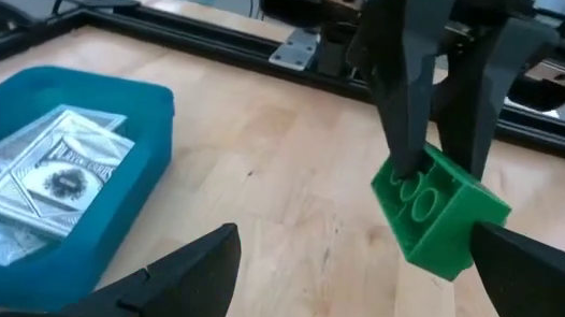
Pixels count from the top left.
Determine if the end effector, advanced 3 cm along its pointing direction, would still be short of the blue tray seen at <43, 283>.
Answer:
Yes
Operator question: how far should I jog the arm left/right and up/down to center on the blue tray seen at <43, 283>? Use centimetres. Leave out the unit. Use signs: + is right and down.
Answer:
[-16.0, 6.3]
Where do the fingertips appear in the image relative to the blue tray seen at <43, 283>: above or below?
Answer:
Above
